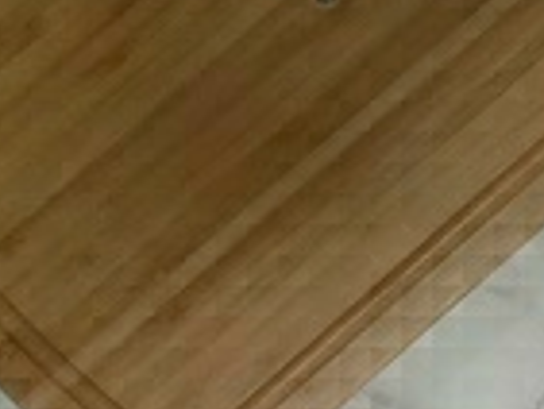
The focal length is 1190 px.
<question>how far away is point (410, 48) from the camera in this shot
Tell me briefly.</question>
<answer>Seen from the camera, point (410, 48) lies at a depth of 452 mm.</answer>
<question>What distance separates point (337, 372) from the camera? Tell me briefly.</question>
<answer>Point (337, 372) is at a depth of 440 mm.</answer>
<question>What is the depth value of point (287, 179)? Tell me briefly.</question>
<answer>The estimated depth of point (287, 179) from the camera is 449 mm.</answer>
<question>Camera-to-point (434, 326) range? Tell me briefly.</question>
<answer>Looking through the camera, point (434, 326) is about 444 mm away.</answer>
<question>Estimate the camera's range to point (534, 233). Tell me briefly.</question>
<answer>The range from the camera to point (534, 233) is 444 mm.</answer>
